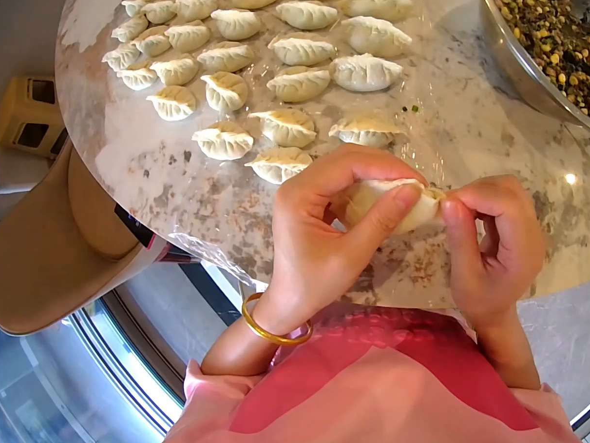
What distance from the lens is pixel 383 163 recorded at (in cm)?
16.0

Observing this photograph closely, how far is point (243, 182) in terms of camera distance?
0.291 meters

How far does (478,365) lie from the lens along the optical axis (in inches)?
8.06

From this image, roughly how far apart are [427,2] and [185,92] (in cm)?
26.7

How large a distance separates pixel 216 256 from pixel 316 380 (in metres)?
0.162

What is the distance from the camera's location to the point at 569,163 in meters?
0.207

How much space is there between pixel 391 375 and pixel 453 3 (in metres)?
0.367

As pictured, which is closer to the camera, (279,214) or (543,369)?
(279,214)

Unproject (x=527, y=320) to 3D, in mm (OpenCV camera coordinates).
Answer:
(887, 394, 859)

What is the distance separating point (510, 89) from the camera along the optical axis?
217mm

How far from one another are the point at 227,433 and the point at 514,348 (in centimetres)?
25.8

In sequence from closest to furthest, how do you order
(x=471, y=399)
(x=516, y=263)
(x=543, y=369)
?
(x=516, y=263) < (x=471, y=399) < (x=543, y=369)

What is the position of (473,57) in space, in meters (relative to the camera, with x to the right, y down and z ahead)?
(0.164, -0.168, 0.224)

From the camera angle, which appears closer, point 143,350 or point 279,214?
point 279,214

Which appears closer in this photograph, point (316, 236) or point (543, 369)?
point (316, 236)

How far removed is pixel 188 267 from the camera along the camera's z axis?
44.49 inches

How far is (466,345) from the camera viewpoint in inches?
9.12

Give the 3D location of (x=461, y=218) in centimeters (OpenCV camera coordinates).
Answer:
(9.8, -0.2, 15.8)

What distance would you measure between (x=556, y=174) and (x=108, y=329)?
163.4cm

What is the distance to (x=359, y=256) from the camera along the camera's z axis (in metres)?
0.166

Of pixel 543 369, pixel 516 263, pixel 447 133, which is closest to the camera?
pixel 516 263

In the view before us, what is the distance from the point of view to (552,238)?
0.220m

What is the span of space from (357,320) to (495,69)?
11.74 inches
